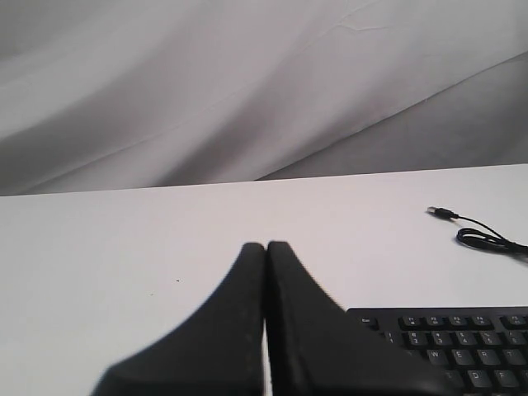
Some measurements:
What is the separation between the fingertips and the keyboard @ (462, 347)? approximately 23.2 centimeters
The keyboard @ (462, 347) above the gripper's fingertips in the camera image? no
